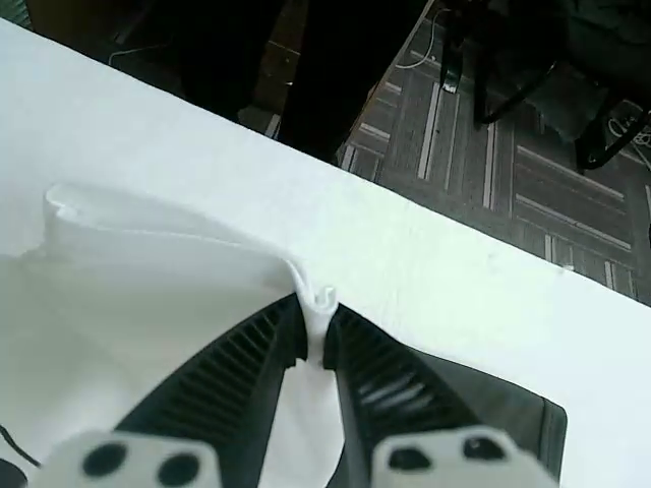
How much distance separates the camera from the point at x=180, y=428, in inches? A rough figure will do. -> about 3 inches
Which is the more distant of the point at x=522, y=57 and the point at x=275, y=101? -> the point at x=522, y=57
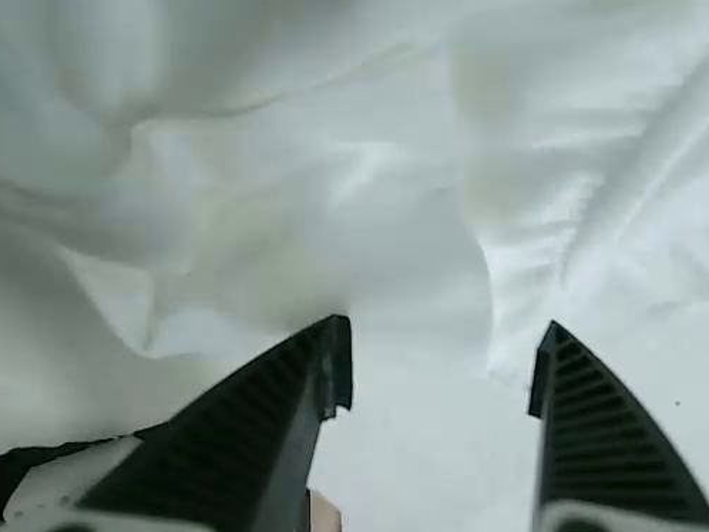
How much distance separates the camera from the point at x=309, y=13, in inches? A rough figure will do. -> about 6 inches
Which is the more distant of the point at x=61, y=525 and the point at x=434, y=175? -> the point at x=434, y=175
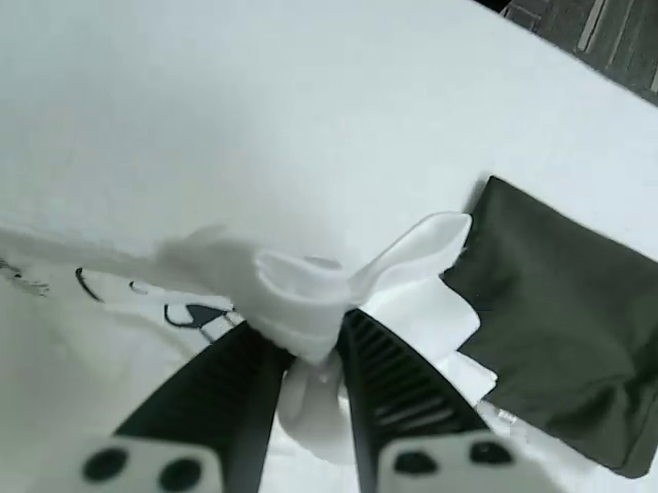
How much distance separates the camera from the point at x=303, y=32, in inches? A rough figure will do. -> about 14 inches
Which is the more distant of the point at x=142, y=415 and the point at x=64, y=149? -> the point at x=64, y=149
